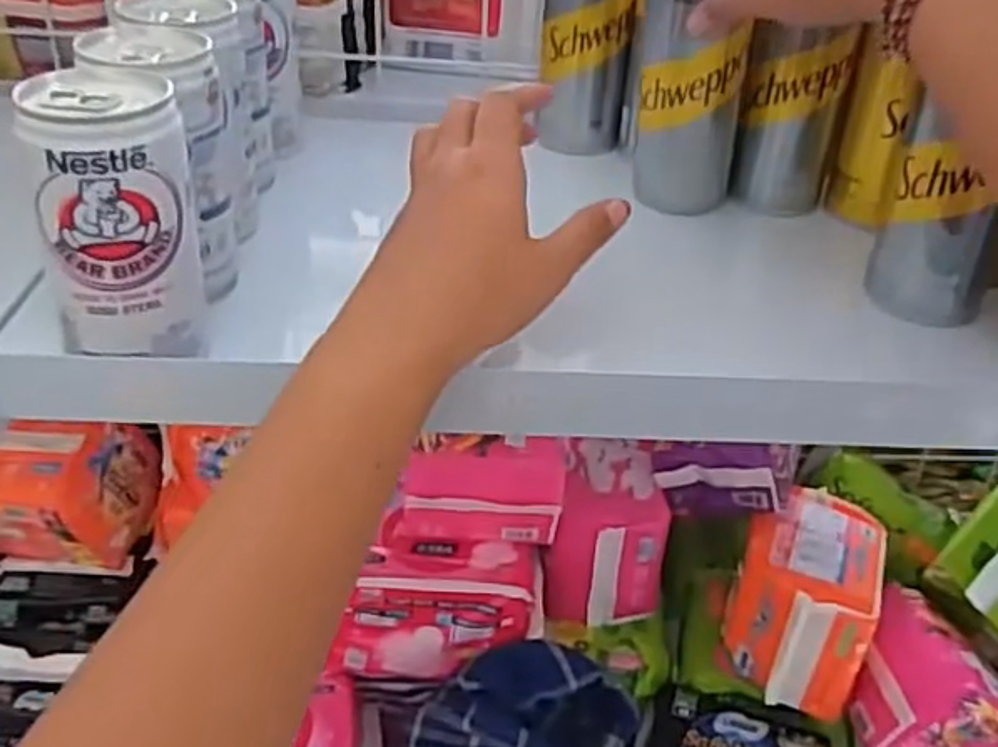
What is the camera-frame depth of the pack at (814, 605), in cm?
64.1
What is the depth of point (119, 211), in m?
0.314
